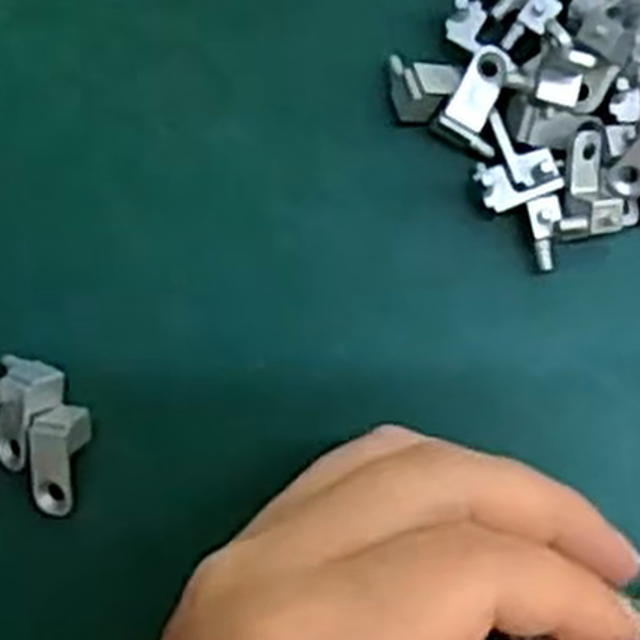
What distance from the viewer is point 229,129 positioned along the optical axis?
28.7cm

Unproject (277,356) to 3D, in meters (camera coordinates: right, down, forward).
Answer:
(-0.010, 0.009, 0.280)

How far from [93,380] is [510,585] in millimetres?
118

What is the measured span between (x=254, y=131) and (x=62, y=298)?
0.061 m

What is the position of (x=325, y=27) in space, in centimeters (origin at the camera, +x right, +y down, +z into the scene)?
(0.1, -7.3, 28.8)

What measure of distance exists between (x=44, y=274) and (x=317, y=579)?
0.116 m

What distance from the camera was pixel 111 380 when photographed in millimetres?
281

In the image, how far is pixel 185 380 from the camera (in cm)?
28.0

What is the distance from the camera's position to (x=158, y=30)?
290 mm

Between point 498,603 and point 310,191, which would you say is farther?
point 310,191

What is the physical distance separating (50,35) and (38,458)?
103mm

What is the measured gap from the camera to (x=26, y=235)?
0.939ft

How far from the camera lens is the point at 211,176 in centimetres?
28.6

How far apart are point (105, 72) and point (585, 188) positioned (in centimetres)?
12.1

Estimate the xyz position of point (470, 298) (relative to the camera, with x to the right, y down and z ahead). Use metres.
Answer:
(0.036, -0.005, 0.278)

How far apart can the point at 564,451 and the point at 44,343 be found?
126 mm

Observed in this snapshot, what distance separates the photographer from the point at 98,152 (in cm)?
28.7

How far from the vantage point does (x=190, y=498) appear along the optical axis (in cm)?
27.8

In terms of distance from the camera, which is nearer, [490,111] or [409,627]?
[409,627]

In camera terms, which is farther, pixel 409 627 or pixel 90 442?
pixel 90 442

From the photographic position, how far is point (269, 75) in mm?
288
